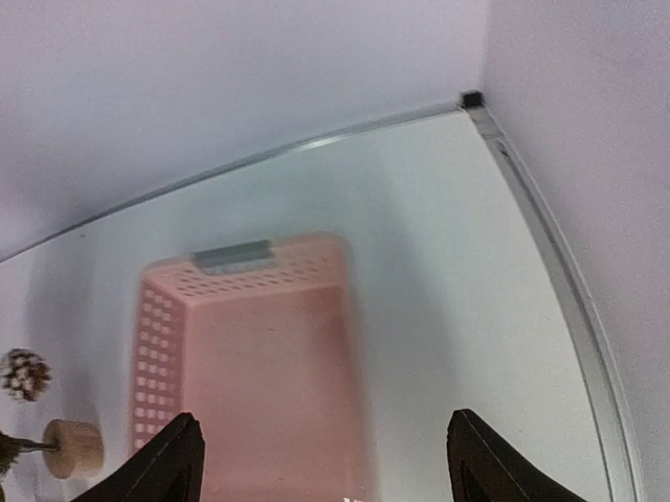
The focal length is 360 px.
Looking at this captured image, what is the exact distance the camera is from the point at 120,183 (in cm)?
49.5

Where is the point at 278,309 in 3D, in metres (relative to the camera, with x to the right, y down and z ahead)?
(-0.051, 0.060, 0.375)

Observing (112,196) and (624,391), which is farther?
(112,196)

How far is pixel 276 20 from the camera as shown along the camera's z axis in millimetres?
329

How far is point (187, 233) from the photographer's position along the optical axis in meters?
0.45

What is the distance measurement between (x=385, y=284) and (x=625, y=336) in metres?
0.26

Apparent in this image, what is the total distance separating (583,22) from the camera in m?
0.21

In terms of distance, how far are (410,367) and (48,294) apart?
55.5cm

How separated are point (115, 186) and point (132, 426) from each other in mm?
387

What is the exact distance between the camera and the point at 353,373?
33.0 cm

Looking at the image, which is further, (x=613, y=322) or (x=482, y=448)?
(x=613, y=322)

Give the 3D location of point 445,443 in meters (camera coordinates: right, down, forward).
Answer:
(0.107, 0.174, 0.284)

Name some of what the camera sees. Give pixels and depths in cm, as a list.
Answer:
- pink basket (251, 356): 35.8 cm
- pine cone (23, 373): 18.3 cm

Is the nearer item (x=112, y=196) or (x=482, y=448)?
(x=482, y=448)

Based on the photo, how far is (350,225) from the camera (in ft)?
1.34

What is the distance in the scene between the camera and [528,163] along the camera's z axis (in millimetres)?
393

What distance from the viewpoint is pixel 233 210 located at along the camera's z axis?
1.480ft

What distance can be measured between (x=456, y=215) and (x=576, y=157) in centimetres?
14.9
